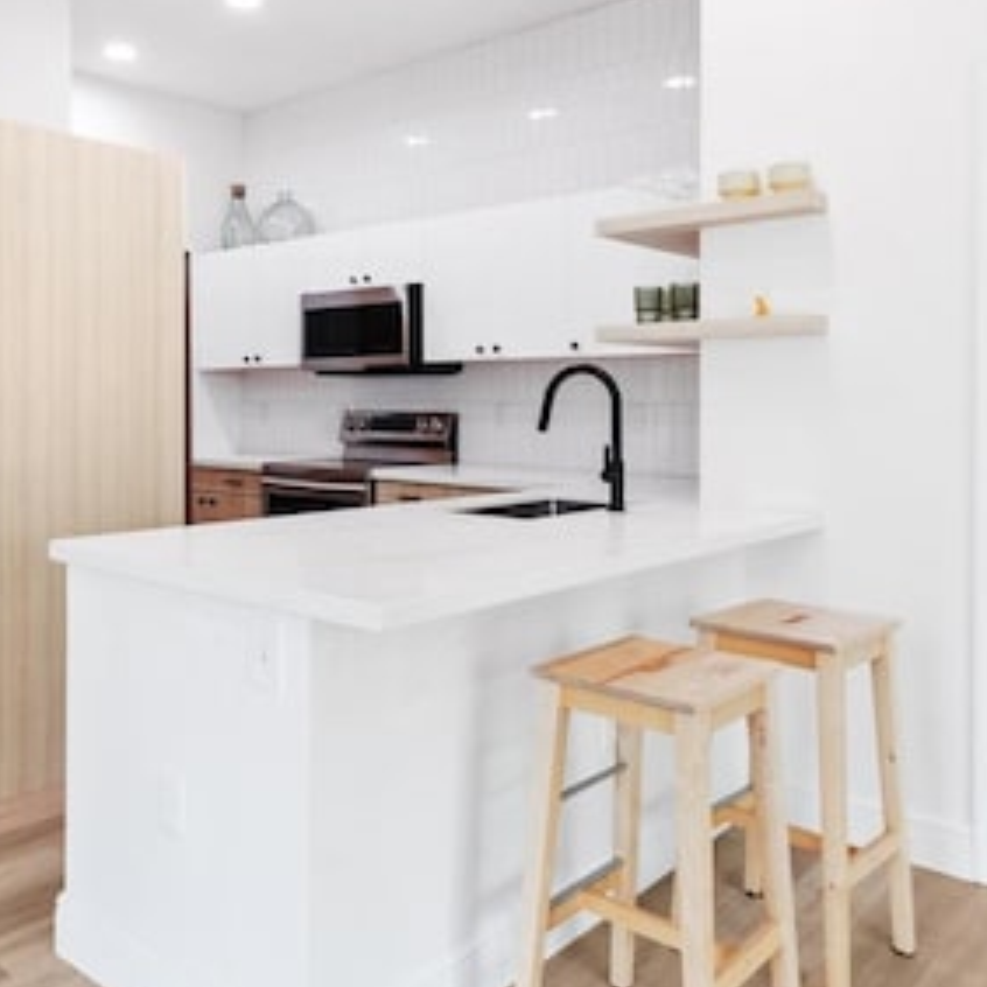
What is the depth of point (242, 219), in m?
5.93
